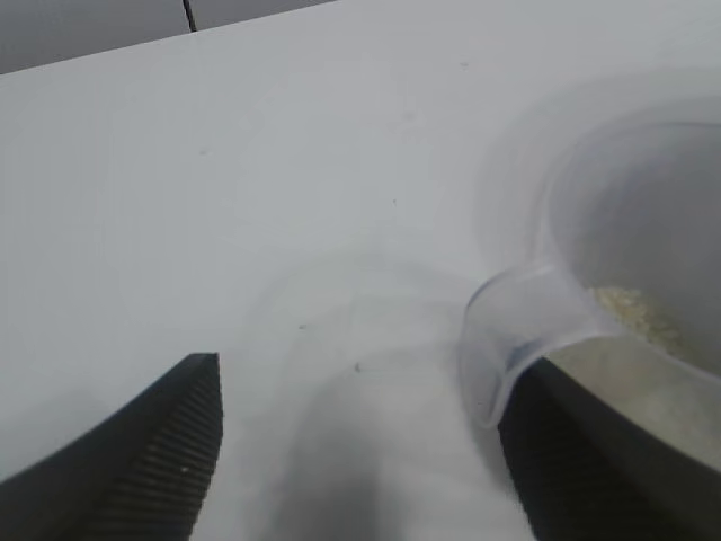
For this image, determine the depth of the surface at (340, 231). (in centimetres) 22.3
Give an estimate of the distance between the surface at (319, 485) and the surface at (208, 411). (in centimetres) 6.0
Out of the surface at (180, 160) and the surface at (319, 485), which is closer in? surface at (319, 485)
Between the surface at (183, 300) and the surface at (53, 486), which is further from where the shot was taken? surface at (183, 300)
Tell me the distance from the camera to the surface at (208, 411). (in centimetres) 11.3
